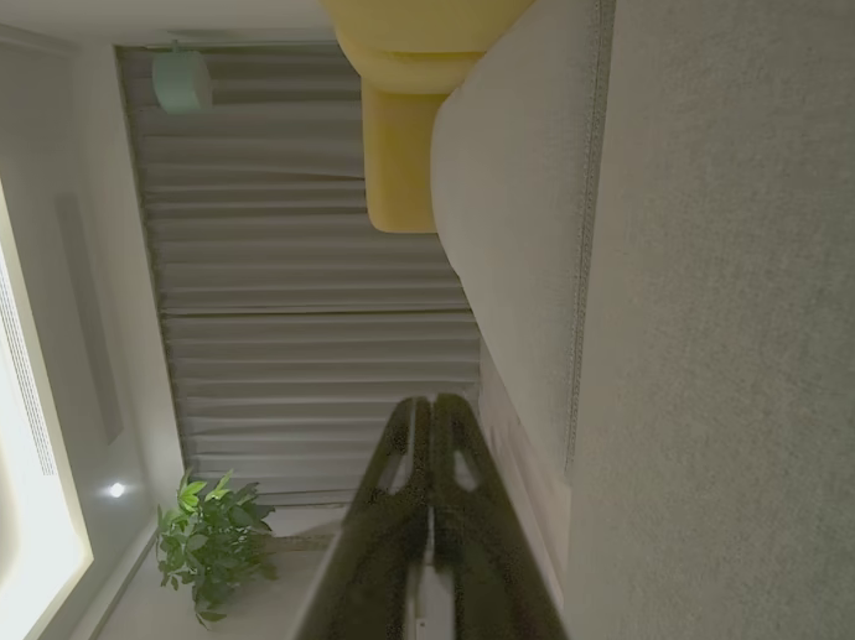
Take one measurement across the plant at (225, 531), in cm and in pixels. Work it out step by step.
Actual span ≈ 75.7 cm
Edge pixels: (162, 579), (262, 504)
Apparent span = √((262 - 162)² + (579 - 504)²) = 125 px
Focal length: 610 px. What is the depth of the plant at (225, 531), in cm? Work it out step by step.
Depth = focal length · actual span / apparent span = 610 · 75.7 / 125 = 369.4 cm
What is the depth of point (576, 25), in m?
0.546
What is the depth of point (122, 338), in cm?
385.6
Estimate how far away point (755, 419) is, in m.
0.205
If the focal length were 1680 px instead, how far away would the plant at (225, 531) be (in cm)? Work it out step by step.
Depth = focal length · actual span / apparent span = 1680 · 75.7 / 125 = 1017.4 cm
